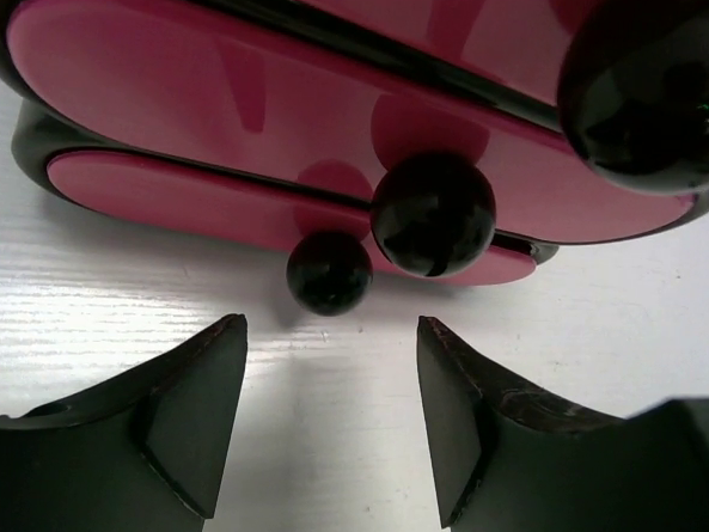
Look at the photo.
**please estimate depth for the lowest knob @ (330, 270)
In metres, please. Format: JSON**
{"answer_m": 0.149}

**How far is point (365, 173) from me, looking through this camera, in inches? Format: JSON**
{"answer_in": 4.6}

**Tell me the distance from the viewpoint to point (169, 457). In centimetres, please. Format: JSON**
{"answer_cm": 8.6}

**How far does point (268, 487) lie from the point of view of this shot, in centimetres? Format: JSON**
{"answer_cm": 17.5}

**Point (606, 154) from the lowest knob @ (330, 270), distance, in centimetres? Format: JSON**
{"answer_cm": 9.4}

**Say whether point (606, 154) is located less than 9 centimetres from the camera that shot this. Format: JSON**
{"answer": true}

